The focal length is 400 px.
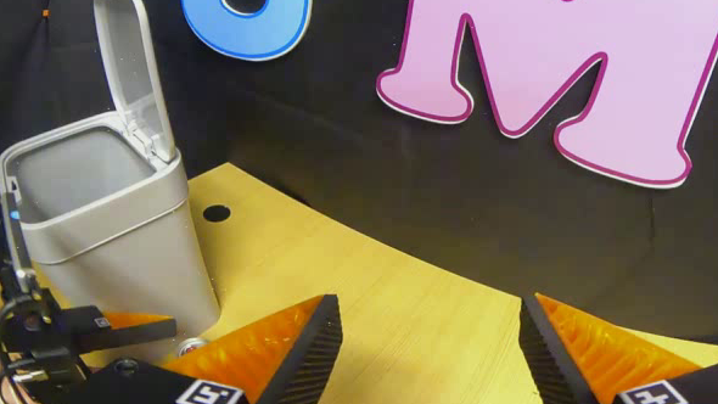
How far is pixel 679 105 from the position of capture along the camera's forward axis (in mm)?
269

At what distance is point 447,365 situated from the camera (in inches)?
22.03

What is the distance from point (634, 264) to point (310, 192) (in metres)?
0.597

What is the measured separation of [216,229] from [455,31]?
2.176ft

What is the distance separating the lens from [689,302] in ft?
1.448

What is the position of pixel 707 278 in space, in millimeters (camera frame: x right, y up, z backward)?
(488, -157, -386)

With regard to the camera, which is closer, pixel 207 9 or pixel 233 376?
pixel 233 376

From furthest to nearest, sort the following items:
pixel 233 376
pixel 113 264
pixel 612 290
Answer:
pixel 612 290, pixel 113 264, pixel 233 376

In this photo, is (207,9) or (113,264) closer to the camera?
(113,264)

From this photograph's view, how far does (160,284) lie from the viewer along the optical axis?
1.467 feet

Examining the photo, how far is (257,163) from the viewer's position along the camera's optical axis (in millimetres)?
828

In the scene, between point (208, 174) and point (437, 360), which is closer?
point (437, 360)

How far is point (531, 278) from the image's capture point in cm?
59.7

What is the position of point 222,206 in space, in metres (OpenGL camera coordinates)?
(-0.317, -0.020, -0.862)

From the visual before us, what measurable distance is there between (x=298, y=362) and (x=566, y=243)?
0.493 meters

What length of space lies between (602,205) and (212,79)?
0.705 m

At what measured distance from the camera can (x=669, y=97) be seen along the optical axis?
0.891 feet

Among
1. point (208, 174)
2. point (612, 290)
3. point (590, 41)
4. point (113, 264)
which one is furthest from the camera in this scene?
point (208, 174)

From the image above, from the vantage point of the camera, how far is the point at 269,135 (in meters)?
0.712

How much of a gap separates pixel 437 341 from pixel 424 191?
0.934ft

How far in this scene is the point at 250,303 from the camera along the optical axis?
658mm

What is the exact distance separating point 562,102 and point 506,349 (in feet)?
1.521

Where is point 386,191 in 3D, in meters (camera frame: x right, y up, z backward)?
(0.044, 0.019, -0.631)
